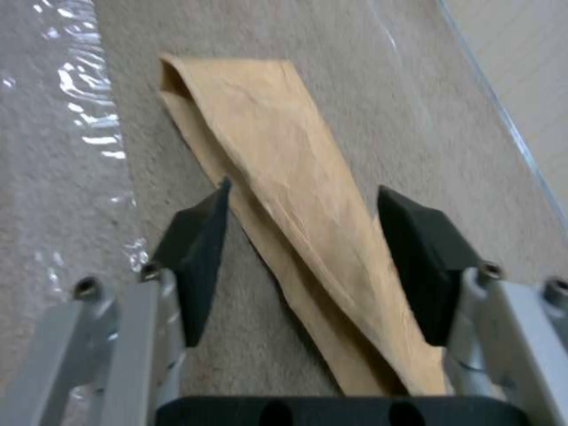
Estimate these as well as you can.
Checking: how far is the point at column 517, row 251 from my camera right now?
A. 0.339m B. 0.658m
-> A. 0.339m
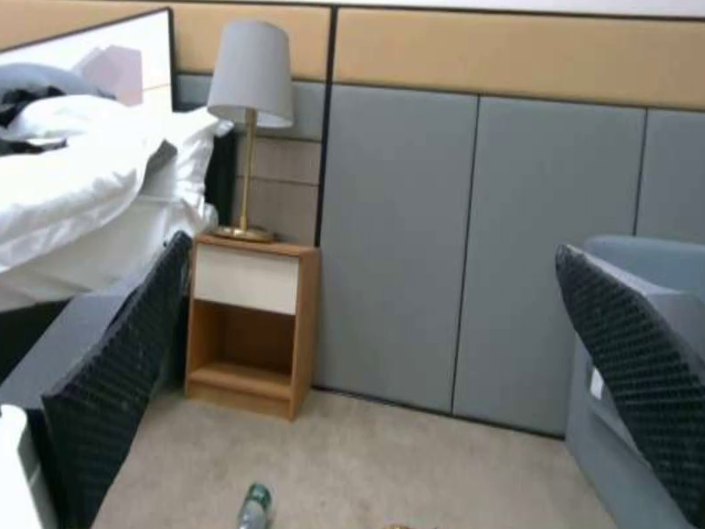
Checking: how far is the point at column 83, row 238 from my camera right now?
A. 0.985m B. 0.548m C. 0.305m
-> A. 0.985m
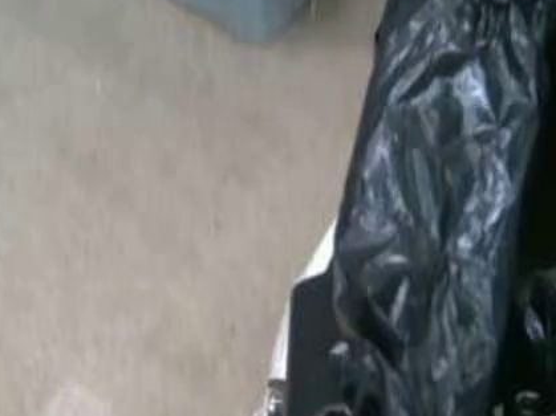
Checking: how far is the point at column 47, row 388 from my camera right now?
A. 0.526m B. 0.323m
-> A. 0.526m
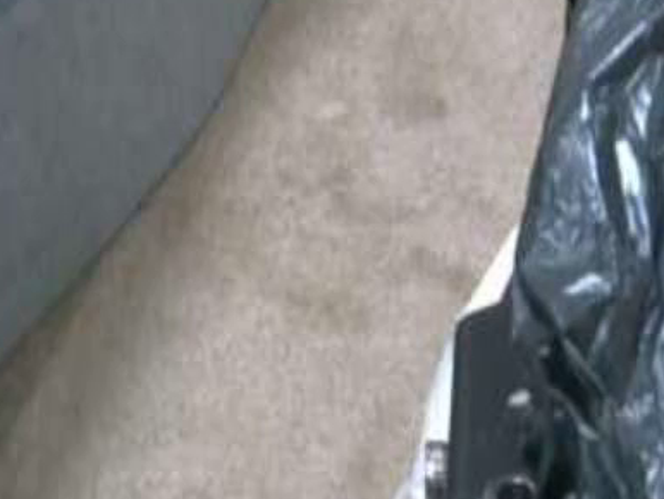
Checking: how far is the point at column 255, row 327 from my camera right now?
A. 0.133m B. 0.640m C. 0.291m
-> B. 0.640m
